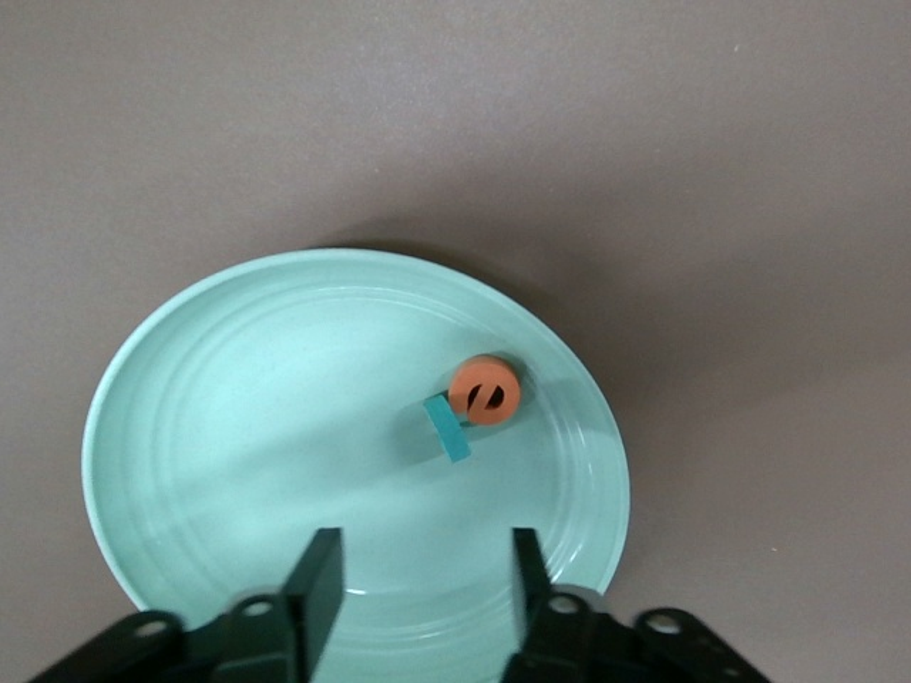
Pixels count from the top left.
how far to strafe and how far to raise or lower to aim at the green plate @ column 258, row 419
(in cm) Digits only. Use signs: + is left and down. +6.6, -3.2
